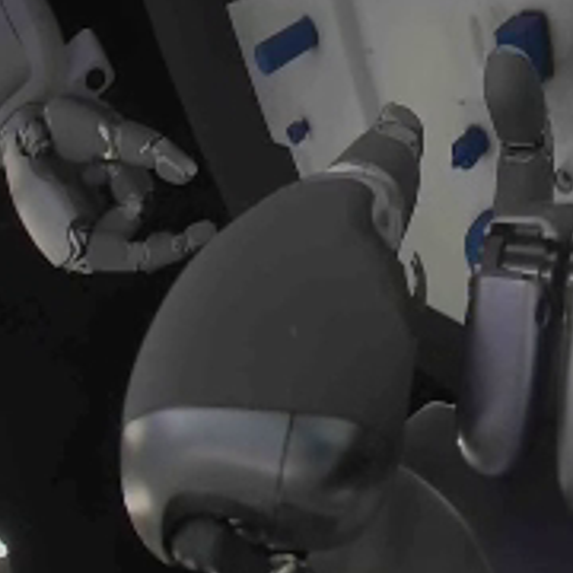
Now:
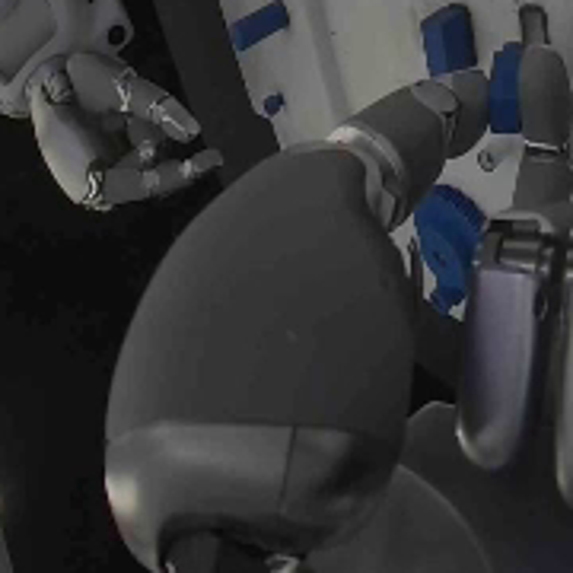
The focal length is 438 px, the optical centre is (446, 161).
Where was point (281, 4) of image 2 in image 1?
[309, 23]
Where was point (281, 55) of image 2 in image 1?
[308, 79]
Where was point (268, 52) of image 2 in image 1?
[293, 76]
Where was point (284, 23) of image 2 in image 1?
[312, 43]
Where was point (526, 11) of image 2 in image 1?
out of view
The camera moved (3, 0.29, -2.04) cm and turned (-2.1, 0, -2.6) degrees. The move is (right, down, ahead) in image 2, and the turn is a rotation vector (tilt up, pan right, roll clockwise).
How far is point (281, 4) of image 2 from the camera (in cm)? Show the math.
Same point in image 1: (309, 23)
Lens distortion: too large to triangulate
Depth by eye ≈ 27.0 cm
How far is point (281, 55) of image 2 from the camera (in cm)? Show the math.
Same point in image 1: (308, 79)
Lens distortion: too large to triangulate
Depth by eye ≈ 30.4 cm
